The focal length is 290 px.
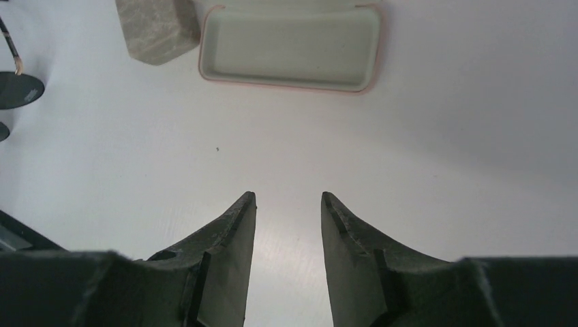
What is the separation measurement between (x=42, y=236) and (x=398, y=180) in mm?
449

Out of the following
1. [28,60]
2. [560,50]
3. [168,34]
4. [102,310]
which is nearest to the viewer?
[102,310]

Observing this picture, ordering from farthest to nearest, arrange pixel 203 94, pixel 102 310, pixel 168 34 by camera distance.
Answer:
1. pixel 203 94
2. pixel 168 34
3. pixel 102 310

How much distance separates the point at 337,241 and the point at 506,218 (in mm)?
178

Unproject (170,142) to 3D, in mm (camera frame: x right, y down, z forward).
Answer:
(-127, -23, 305)

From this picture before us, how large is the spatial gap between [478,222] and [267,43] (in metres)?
0.225

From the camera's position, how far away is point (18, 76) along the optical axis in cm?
33.8

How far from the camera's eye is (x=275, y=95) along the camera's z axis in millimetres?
263

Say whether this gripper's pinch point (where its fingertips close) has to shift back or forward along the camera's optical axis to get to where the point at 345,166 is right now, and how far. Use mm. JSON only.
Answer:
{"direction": "forward", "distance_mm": 94}

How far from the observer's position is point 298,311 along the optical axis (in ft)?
0.861

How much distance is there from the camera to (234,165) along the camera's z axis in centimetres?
28.0

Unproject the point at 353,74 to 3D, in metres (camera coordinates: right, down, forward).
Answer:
(0.050, -0.073, 0.239)

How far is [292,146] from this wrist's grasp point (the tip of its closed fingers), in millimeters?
115

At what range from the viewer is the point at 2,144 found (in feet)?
1.329

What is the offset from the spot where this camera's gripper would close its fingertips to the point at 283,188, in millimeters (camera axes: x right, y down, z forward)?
(-5, 5, 114)

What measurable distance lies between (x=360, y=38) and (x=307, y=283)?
0.213 metres

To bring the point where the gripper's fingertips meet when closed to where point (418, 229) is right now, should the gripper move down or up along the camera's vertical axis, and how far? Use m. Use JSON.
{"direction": "down", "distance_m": 0.034}

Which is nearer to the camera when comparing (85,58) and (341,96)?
(341,96)

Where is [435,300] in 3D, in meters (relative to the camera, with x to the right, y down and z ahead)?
(0.019, 0.019, 0.039)

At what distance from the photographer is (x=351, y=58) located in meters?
0.240

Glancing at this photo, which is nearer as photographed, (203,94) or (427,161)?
(427,161)

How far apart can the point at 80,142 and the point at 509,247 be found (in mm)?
444

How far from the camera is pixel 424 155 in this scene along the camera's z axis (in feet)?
0.733

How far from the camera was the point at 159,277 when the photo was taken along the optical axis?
0.137 ft

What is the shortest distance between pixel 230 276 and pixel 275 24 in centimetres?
23.8

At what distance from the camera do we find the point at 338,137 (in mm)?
245

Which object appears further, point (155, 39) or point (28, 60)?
point (28, 60)
